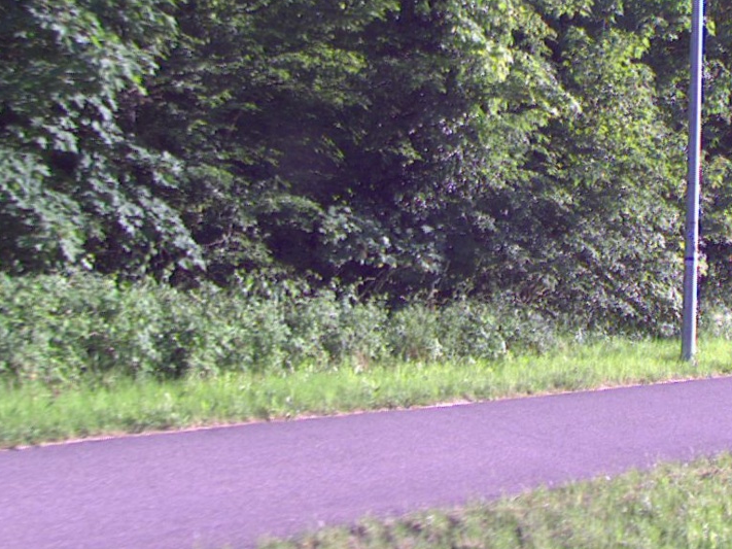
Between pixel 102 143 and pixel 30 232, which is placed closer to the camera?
pixel 30 232

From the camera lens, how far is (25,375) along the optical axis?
27.5ft

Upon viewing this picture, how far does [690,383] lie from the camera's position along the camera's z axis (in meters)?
11.9

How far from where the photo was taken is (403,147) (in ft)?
41.0

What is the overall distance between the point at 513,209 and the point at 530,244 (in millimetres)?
522

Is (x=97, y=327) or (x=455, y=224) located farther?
(x=455, y=224)

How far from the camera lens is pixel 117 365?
9366 millimetres

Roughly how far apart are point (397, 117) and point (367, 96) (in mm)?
1422

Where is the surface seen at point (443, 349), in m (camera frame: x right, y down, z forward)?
(0.86, 0.81, 11.36)

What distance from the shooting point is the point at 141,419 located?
26.2ft

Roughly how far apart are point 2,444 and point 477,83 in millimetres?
7719

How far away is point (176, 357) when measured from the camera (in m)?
9.76

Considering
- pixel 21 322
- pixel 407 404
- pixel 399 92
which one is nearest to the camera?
pixel 21 322

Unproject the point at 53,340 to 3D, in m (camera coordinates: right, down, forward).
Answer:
(-2.81, 0.57, 9.25)

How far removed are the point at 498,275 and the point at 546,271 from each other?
4.17 feet

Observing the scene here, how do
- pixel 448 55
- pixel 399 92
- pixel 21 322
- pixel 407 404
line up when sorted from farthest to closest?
pixel 399 92
pixel 448 55
pixel 407 404
pixel 21 322

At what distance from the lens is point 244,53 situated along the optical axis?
45.3 feet

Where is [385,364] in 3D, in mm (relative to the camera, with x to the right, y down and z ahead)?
(222, 951, 11246)

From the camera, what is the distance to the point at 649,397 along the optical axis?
1074cm

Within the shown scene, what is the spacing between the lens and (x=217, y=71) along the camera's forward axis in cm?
1220

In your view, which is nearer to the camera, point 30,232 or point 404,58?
point 30,232

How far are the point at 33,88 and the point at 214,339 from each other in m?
3.04

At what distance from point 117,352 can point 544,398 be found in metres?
4.22
